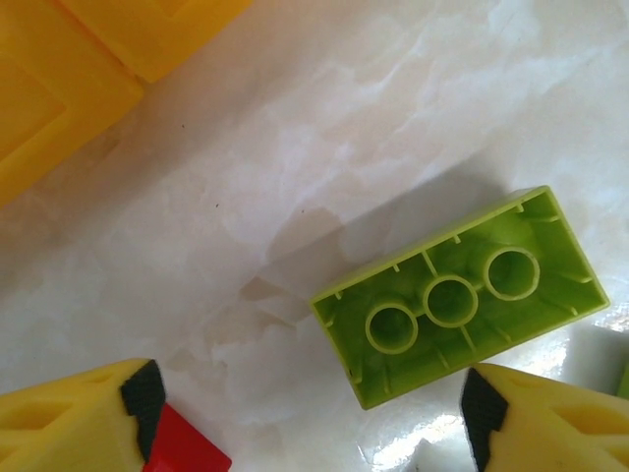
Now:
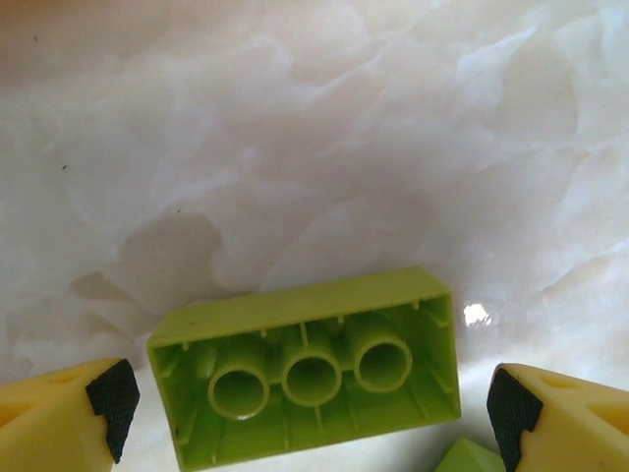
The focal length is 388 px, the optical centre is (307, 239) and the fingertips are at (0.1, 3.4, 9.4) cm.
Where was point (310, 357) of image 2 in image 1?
[442, 281]
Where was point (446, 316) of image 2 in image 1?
[554, 210]
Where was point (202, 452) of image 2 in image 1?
[376, 388]
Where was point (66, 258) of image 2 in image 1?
[232, 272]
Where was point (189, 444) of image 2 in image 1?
[363, 383]
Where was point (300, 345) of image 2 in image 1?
[430, 276]
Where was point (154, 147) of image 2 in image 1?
[273, 169]
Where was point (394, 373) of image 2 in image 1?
[525, 280]
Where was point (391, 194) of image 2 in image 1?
[470, 140]
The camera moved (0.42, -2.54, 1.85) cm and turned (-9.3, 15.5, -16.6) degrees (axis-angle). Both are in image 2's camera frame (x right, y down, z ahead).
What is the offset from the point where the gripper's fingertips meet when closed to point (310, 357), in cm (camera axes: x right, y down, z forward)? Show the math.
Same point in image 1: (442, 281)
Lens distortion: small
With the camera's turn undone = (442, 281) rotated by (9.3, -15.5, 16.6) degrees = (325, 238)
Shift in y = 238 - 357 = -119 px
Pixels from centre = 238 - 239 = -1 px
Depth = (focal length · move down - pixels from centre · move ahead) / shift = (388 · (-2.54) - (-1) · 1.85) / (-119) = (-985.52 - (-1.85)) / (-119) = -983.67 / (-119) = 8.3 cm
Right of the camera = (x - centre x) · depth / focal length = (310 - 307) · 8.3 / 388 = 0.1 cm
Down from the camera = (y - centre y) · depth / focal length = (357 - 239) · 8.3 / 388 = 2.5 cm
From the fingertips = (right, down, depth) - fingertips = (0.1, 2.5, 8.3) - (0.1, 3.4, 9.4) = (0.0, -0.9, -1.1) cm
Would the fingertips close on that exact spot? maybe
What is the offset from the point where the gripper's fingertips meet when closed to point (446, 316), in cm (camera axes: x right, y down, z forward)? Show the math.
Same point in image 1: (554, 210)
Lens distortion: small
With the camera's turn undone = (554, 210) rotated by (9.3, -15.5, 16.6) degrees = (435, 204)
Shift in y = 204 - 316 = -112 px
Pixels from centre = 204 - 239 = -35 px
Depth = (focal length · move down - pixels from centre · move ahead) / shift = (388 · (-2.54) - (-35) · 1.85) / (-112) = (-985.52 - (-64.75)) / (-112) = -920.77 / (-112) = 8.2 cm
Right of the camera = (x - centre x) · depth / focal length = (446 - 307) · 8.2 / 388 = 2.9 cm
Down from the camera = (y - centre y) · depth / focal length = (316 - 239) · 8.2 / 388 = 1.6 cm
From the fingertips = (right, down, depth) - fingertips = (2.9, 1.6, 8.2) - (0.1, 3.4, 9.4) = (2.8, -1.8, -1.2) cm
Would the fingertips close on that exact spot? no
